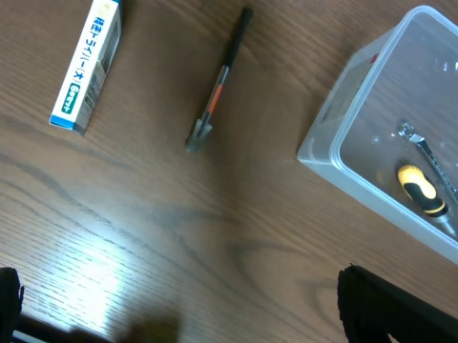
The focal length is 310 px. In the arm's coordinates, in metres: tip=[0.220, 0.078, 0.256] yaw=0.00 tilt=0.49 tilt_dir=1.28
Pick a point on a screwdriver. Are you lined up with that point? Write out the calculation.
Screwdriver: pixel (419, 189)
Going straight down, the gripper lands at: (150, 203)
Offset right in the image ≈ 0.332 m
Offset up in the image ≈ 0.018 m
Image right, in the arm's axes = (cos(yaw), sin(yaw)) = (cos(0.00), sin(0.00)) = (1.000, 0.000)
Image up, in the arm's axes = (-sin(yaw), cos(yaw)) = (0.000, 1.000)
Move = offset right * image right + offset up * image up = 0.332 * (1.000, 0.000) + 0.018 * (0.000, 1.000) = (0.332, 0.018) m
Target = tip + move = (0.220, 0.078) + (0.332, 0.018) = (0.552, 0.096) m
Length of the move = sqrt(0.332^2 + 0.018^2) = 0.332 m
Lined up (within 0.02 m)? 0.332 >= 0.02, so no
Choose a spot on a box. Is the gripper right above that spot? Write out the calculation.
Box: pixel (101, 32)
Going straight down, the gripper lands at: (150, 203)
Offset right in the image ≈ -0.049 m
Offset up in the image ≈ 0.161 m
Image right, in the arm's axes = (cos(yaw), sin(yaw)) = (cos(0.00), sin(0.00)) = (1.000, 0.000)
Image up, in the arm's axes = (-sin(yaw), cos(yaw)) = (0.000, 1.000)
Move = offset right * image right + offset up * image up = -0.049 * (1.000, 0.000) + 0.161 * (0.000, 1.000) = (-0.049, 0.161) m
Target = tip + move = (0.220, 0.078) + (-0.049, 0.161) = (0.171, 0.239) m
Length of the move = sqrt((-0.049)^2 + 0.161^2) = 0.168 m
Lined up (within 0.02 m)? 0.168 >= 0.02, so no
